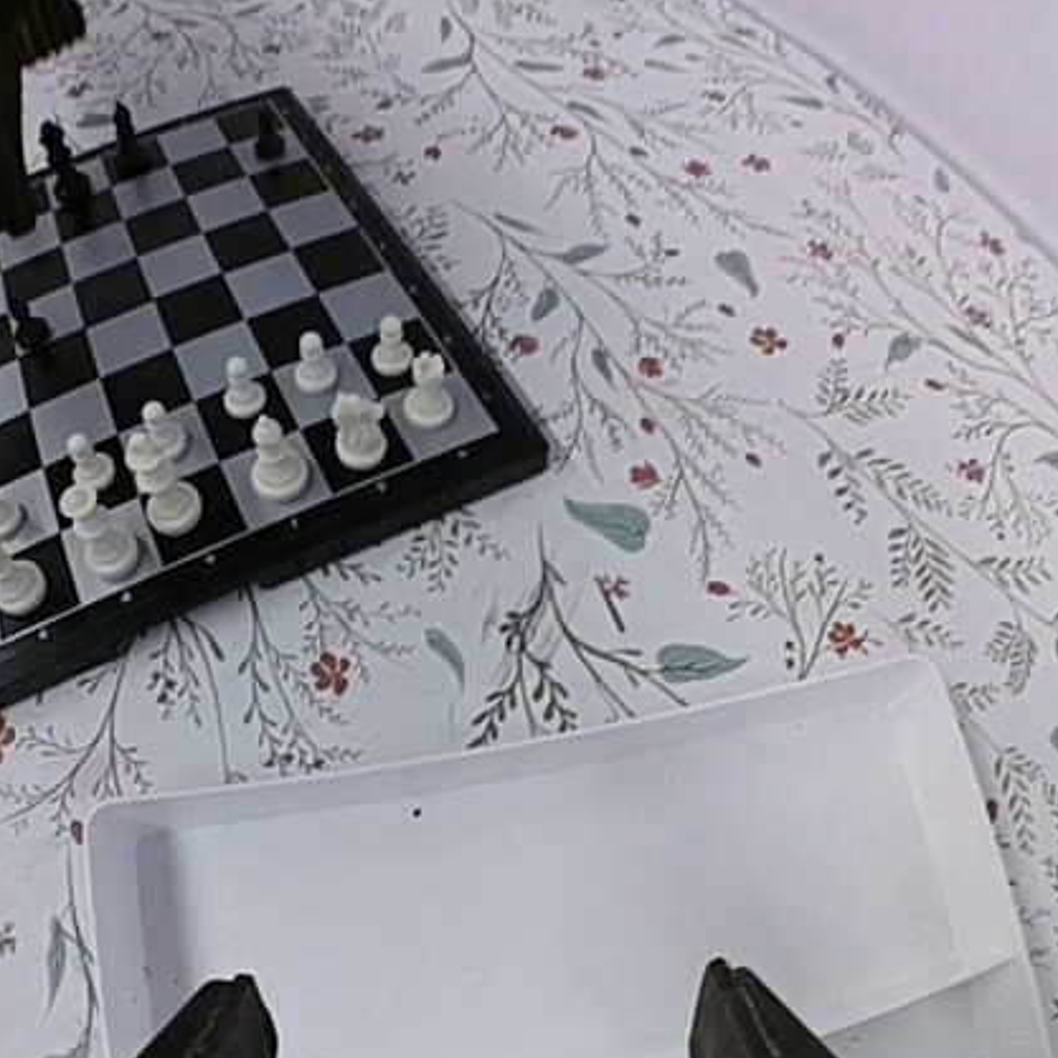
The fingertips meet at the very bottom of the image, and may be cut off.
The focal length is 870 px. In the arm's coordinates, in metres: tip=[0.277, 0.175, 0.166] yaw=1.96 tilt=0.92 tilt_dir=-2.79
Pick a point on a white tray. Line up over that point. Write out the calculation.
White tray: at (475, 934)
Where the gripper would land: (454, 1004)
Offset right in the picture ≈ 0.006 m
Offset up in the picture ≈ 0.021 m
Picture right, in the arm's axes = (cos(yaw), sin(yaw)) = (cos(1.96), sin(1.96)) = (-0.379, 0.925)
Picture up, in the arm's axes = (-sin(yaw), cos(yaw)) = (-0.925, -0.379)
Move = offset right * picture right + offset up * picture up = 0.006 * (-0.379, 0.925) + 0.021 * (-0.925, -0.379) = (-0.022, -0.002) m
New position = tip + move = (0.277, 0.175) + (-0.022, -0.002) = (0.255, 0.173) m
Length of the move = sqrt((-0.022)^2 + (-0.002)^2) = 0.022 m
Already lined up (within 0.02 m)? 0.022 >= 0.02, so no
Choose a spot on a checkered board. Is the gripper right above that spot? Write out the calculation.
Checkered board: at (216, 257)
Where the gripper would land: (454, 1004)
Offset right in the picture ≈ -0.099 m
Offset up in the picture ≈ 0.288 m
Picture right, in the arm's axes = (cos(yaw), sin(yaw)) = (cos(1.96), sin(1.96)) = (-0.379, 0.925)
Picture up, in the arm's axes = (-sin(yaw), cos(yaw)) = (-0.925, -0.379)
Move = offset right * picture right + offset up * picture up = -0.099 * (-0.379, 0.925) + 0.288 * (-0.925, -0.379) = (-0.229, -0.201) m
New position = tip + move = (0.277, 0.175) + (-0.229, -0.201) = (0.048, -0.026) m
Length of the move = sqrt((-0.229)^2 + (-0.201)^2) = 0.305 m
Lined up (within 0.02 m)? 0.305 >= 0.02, so no
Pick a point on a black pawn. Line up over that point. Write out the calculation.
Black pawn: at (272, 143)
Where the gripper would land: (454, 1004)
Offset right in the picture ≈ -0.085 m
Offset up in the picture ≈ 0.372 m
Picture right, in the arm's axes = (cos(yaw), sin(yaw)) = (cos(1.96), sin(1.96)) = (-0.379, 0.925)
Picture up, in the arm's axes = (-sin(yaw), cos(yaw)) = (-0.925, -0.379)
Move = offset right * picture right + offset up * picture up = -0.085 * (-0.379, 0.925) + 0.372 * (-0.925, -0.379) = (-0.312, -0.220) m
New position = tip + move = (0.277, 0.175) + (-0.312, -0.220) = (-0.035, -0.045) m
Length of the move = sqrt((-0.312)^2 + (-0.220)^2) = 0.382 m
Already lined up (within 0.02 m)? 0.382 >= 0.02, so no
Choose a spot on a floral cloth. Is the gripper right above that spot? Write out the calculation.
Floral cloth: at (853, 430)
Where the gripper would land: (454, 1004)
Offset right in the picture ≈ 0.171 m
Offset up in the picture ≈ 0.210 m
Picture right, in the arm's axes = (cos(yaw), sin(yaw)) = (cos(1.96), sin(1.96)) = (-0.379, 0.925)
Picture up, in the arm's axes = (-sin(yaw), cos(yaw)) = (-0.925, -0.379)
Move = offset right * picture right + offset up * picture up = 0.171 * (-0.379, 0.925) + 0.210 * (-0.925, -0.379) = (-0.259, 0.079) m
New position = tip + move = (0.277, 0.175) + (-0.259, 0.079) = (0.018, 0.254) m
Length of the move = sqrt((-0.259)^2 + 0.079^2) = 0.271 m
Lined up (within 0.02 m)? 0.271 >= 0.02, so no
